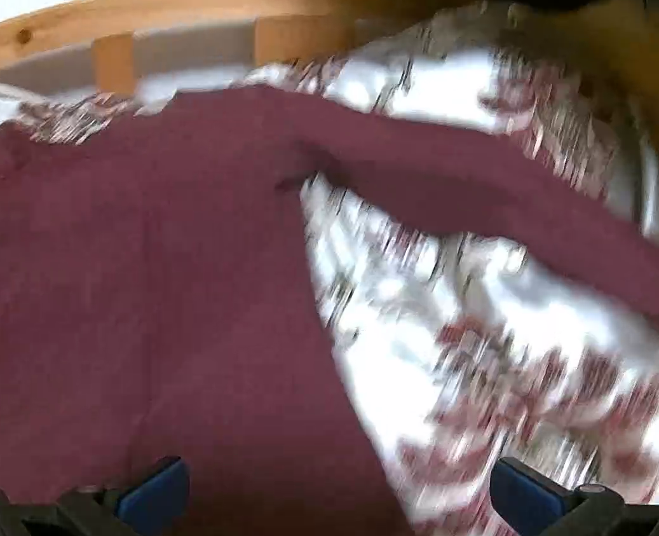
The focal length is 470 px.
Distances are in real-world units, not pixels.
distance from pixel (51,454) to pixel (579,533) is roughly 27.6 centimeters
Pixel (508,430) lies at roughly 25.0 centimeters from the camera.
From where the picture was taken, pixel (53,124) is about 47.9 centimeters away.
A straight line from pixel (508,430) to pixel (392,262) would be 15.5 centimeters long.
